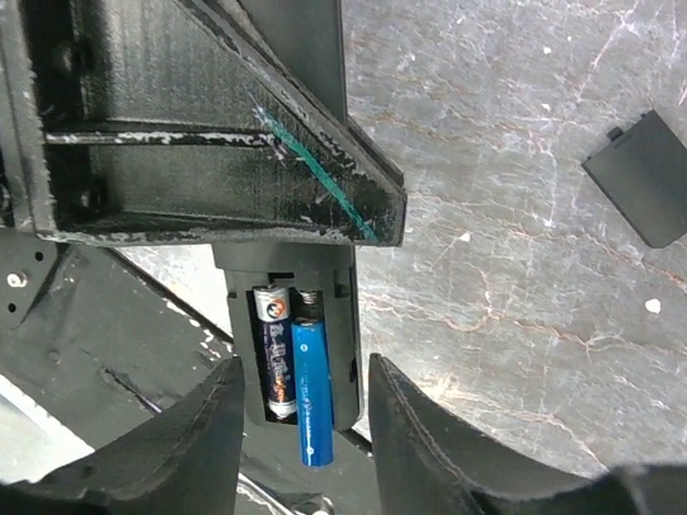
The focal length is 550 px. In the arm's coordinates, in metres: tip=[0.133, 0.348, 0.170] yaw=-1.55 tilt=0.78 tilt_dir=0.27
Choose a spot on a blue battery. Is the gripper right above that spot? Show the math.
Blue battery: at (311, 395)
Going straight down, the gripper lands at: (311, 363)
Gap right in the picture ≈ 0.000 m
Gap up in the picture ≈ -0.010 m
Picture right, in the arm's axes = (cos(yaw), sin(yaw)) = (cos(-1.55), sin(-1.55)) = (0.021, -1.000)
Picture up, in the arm's axes = (-sin(yaw), cos(yaw)) = (1.000, 0.021)
Move = gap right × picture right + gap up × picture up = 0.000 × (0.021, -1.000) + (-0.010) × (1.000, 0.021) = (-0.010, 0.000) m
New position = tip + move = (0.133, 0.348) + (-0.010, 0.000) = (0.123, 0.348) m
Length of the move = √((-0.010)² + 0.000²) = 0.010 m
Lined up (within 0.02 m)? 0.010 < 0.02, so yes
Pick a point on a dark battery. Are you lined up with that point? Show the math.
Dark battery: at (274, 357)
Going straight down, the gripper lands at: (311, 363)
Gap right in the picture ≈ -0.011 m
Gap up in the picture ≈ 0.000 m
Picture right, in the arm's axes = (cos(yaw), sin(yaw)) = (cos(-1.55), sin(-1.55)) = (0.021, -1.000)
Picture up, in the arm's axes = (-sin(yaw), cos(yaw)) = (1.000, 0.021)
Move = gap right × picture right + gap up × picture up = -0.011 × (0.021, -1.000) + 0.000 × (1.000, 0.021) = (0.000, 0.011) m
New position = tip + move = (0.133, 0.348) + (0.000, 0.011) = (0.133, 0.359) m
Length of the move = √(0.000² + 0.011²) = 0.011 m
Lined up (within 0.02 m)? 0.011 < 0.02, so yes
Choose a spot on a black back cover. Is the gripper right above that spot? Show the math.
Black back cover: at (655, 178)
Going straight down, the gripper lands at: (311, 363)
Gap right in the picture ≈ 0.132 m
Gap up in the picture ≈ 0.061 m
Picture right, in the arm's axes = (cos(yaw), sin(yaw)) = (cos(-1.55), sin(-1.55)) = (0.021, -1.000)
Picture up, in the arm's axes = (-sin(yaw), cos(yaw)) = (1.000, 0.021)
Move = gap right × picture right + gap up × picture up = 0.132 × (0.021, -1.000) + 0.061 × (1.000, 0.021) = (0.064, -0.131) m
New position = tip + move = (0.133, 0.348) + (0.064, -0.131) = (0.197, 0.217) m
Length of the move = √(0.064² + (-0.131)²) = 0.146 m
Lined up (within 0.02 m)? 0.146 ≥ 0.02, so no
